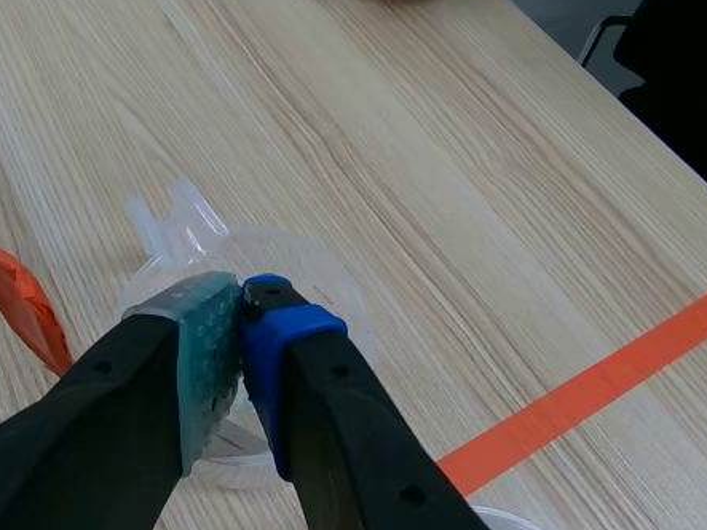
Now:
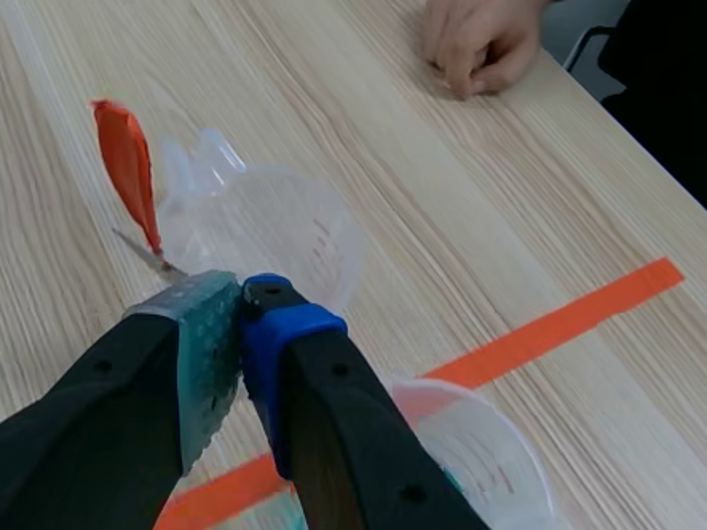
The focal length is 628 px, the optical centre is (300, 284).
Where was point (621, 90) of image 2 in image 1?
[640, 83]
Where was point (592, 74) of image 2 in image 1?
[609, 68]
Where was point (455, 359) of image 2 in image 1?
[485, 432]
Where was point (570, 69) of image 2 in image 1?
[585, 63]
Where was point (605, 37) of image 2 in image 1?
[622, 27]
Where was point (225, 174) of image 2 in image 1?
[204, 239]
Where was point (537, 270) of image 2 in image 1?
[572, 315]
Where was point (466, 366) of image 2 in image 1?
[498, 440]
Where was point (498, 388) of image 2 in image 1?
[536, 464]
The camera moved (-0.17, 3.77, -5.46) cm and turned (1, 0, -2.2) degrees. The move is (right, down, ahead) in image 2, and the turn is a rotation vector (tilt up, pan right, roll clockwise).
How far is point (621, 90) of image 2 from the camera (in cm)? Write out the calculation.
In image 1: (640, 83)
Lens distortion: small
Corrected for the turn = (640, 83) rotated by (-1, 0, 2.2) degrees = (645, 108)
Parallax in x = 645 - 621 = 24 px
Pixels from centre = 645 - 300 = 345 px
Depth = (focal length * move right - pixels from centre * move ahead) / parallax = (628 * (-0.17) - 345 * (-5.46)) / 24 = (-106.76 - (-1883.7)) / 24 = 1776.94 / 24 = 74.0 cm
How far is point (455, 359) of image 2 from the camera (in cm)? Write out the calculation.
In image 1: (485, 432)
Lens distortion: small
Corrected for the turn = (485, 432) rotated by (-1, 0, 2.2) degrees = (480, 451)
Parallax in y = 451 - 359 = 92 px
Pixels from centre = 451 - 284 = 167 px
Depth = (focal length * move down - pixels from centre * move ahead) / parallax = (628 * 3.77 - 167 * (-5.46)) / 92 = (2367.56 - (-911.82)) / 92 = 3279.38 / 92 = 35.6 cm
